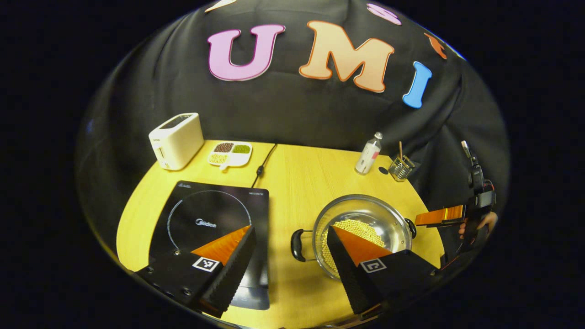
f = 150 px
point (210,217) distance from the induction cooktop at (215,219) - 1.2 cm
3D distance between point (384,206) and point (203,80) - 79.7 cm
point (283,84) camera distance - 44.6 cm
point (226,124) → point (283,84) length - 30.7 cm
